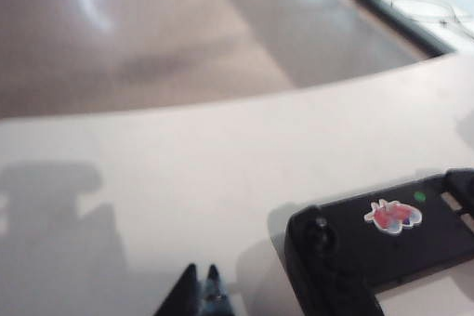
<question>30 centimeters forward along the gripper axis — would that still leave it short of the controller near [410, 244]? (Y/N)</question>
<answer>N</answer>
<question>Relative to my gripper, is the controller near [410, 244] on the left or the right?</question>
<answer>right</answer>
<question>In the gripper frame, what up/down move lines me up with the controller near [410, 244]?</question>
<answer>down 18.4 centimeters</answer>
